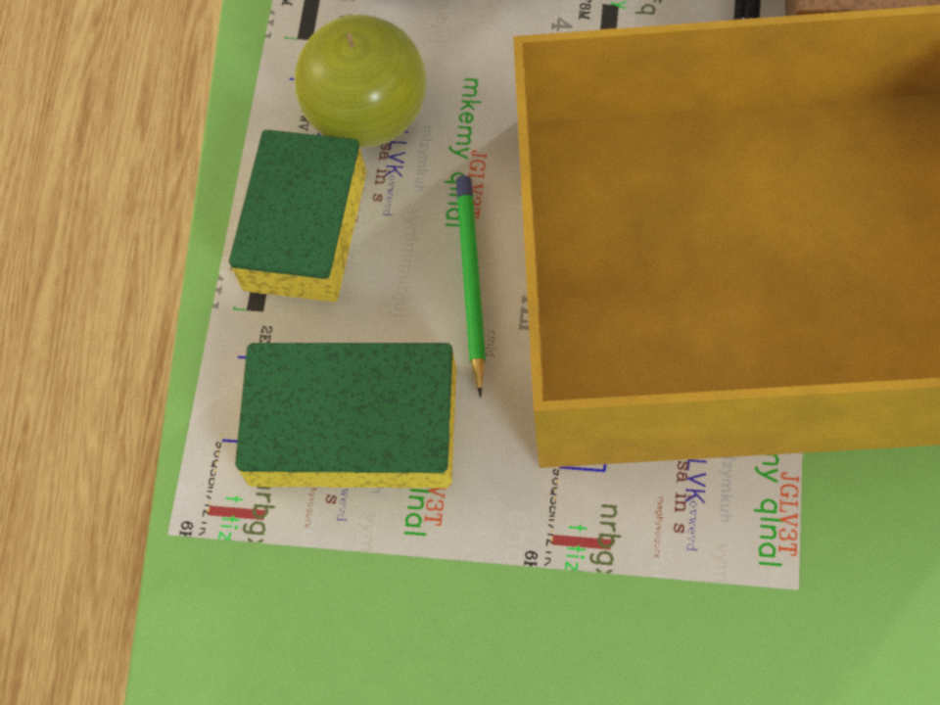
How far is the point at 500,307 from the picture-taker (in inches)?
34.89

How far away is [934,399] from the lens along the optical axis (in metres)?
0.772

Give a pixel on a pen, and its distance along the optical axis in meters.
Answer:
(471, 278), 0.885 meters

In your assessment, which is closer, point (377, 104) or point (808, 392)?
point (808, 392)

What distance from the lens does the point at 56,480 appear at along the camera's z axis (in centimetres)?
168.0

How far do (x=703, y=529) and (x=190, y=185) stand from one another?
3.722 ft

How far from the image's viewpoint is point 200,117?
185.7 cm

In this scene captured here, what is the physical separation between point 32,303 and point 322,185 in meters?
0.982

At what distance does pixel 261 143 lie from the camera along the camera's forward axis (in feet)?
2.953

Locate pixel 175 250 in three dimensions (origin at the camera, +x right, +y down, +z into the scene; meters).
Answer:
(-0.343, -0.119, 1.786)

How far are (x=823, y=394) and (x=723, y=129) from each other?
0.223 m

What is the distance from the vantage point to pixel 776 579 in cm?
81.0

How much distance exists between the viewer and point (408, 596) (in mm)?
822

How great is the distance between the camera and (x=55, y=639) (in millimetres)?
1608

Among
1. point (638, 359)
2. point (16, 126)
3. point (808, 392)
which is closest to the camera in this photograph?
point (808, 392)

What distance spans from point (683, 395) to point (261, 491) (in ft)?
0.804

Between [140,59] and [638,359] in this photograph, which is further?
[140,59]

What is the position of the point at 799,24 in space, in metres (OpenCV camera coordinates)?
(0.183, -0.182, 0.850)
